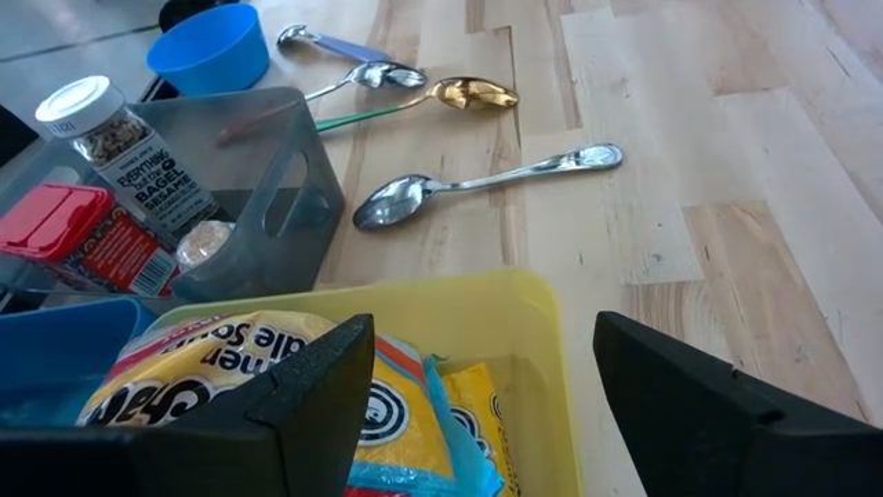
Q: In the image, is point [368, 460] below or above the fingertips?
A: below
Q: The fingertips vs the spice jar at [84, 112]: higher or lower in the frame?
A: lower
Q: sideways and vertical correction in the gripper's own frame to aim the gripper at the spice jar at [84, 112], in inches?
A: left: 8 in and up: 2 in
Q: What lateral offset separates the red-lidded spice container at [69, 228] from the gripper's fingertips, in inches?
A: left: 8 in
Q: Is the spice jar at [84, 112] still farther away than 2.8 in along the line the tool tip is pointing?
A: yes
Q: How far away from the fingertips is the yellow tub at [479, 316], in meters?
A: 0.09 m
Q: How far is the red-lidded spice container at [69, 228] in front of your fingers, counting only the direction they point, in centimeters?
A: 12 cm
